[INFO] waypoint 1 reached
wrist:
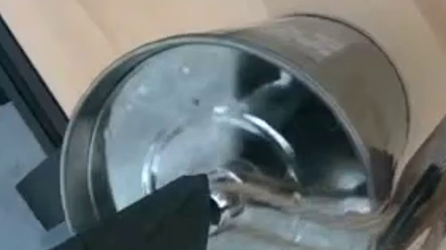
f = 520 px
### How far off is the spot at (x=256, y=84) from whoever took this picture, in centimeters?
about 12 cm

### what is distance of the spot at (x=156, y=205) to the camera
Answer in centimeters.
about 9 cm

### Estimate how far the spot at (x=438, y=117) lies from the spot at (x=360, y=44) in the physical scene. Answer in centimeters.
about 4 cm

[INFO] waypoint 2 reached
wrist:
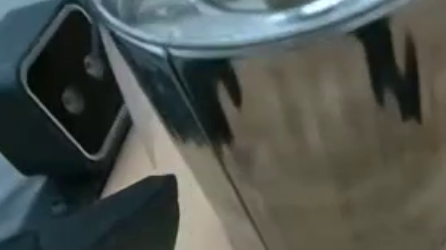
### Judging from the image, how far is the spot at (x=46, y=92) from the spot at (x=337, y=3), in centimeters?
about 12 cm

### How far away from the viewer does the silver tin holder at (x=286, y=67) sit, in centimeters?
about 8 cm

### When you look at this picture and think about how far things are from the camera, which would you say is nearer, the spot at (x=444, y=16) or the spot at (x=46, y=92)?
the spot at (x=444, y=16)

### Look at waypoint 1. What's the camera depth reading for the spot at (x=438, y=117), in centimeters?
about 18 cm

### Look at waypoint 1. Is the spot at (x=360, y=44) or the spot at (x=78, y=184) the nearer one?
the spot at (x=78, y=184)

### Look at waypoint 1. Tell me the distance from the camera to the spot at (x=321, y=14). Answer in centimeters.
about 19 cm

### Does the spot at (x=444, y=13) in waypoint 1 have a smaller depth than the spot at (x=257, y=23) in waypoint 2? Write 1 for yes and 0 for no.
0

